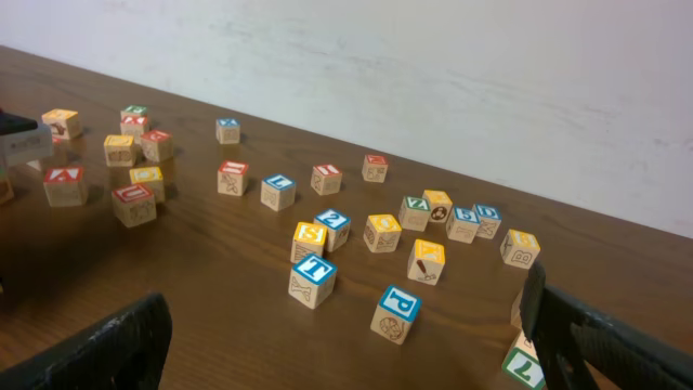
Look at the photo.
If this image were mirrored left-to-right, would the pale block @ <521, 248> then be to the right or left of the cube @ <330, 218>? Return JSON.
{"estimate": "left"}
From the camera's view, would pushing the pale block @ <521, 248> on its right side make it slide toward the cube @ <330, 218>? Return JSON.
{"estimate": "yes"}
